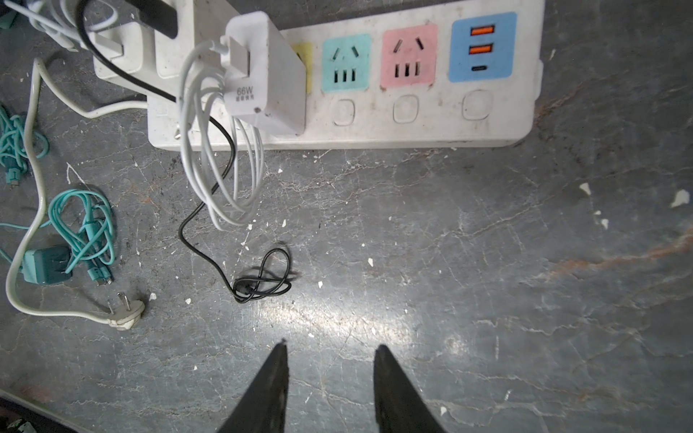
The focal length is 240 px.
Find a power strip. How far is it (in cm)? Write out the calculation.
Position in the image: (424, 77)
Opposite edges: (307, 75), (542, 72)
Size in pixels = √((542 - 307)² + (75 - 72)²) = 235 px
True size ≈ 14.5 cm
Depth = focal length × true size / size in pixels = 240 × 14.5 / 235 = 14.8 cm
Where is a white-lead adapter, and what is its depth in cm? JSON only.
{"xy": [263, 87], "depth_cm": 13.0}
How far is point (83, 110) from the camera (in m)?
0.28
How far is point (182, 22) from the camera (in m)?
0.14
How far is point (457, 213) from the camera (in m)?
0.18
